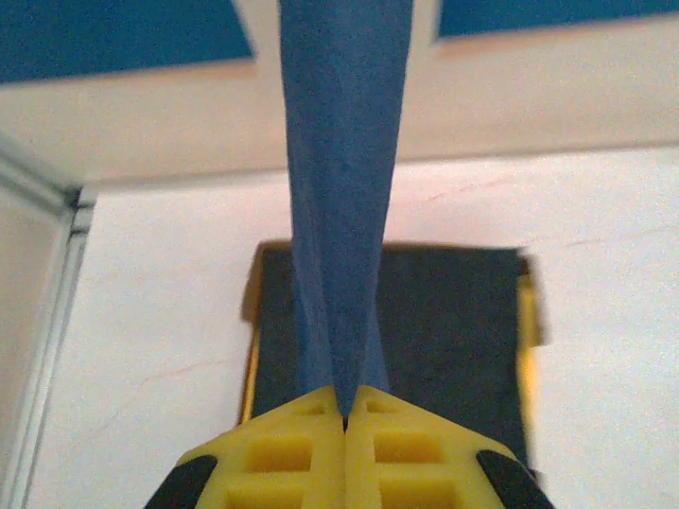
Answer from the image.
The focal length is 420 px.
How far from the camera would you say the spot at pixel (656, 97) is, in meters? 0.331 m
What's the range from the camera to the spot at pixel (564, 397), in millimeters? 315 mm
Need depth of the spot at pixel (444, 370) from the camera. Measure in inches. 11.6 in
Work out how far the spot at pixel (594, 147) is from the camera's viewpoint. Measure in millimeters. 389 mm
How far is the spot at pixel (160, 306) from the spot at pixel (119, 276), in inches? 2.2 in
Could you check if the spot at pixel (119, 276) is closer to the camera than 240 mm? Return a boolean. False
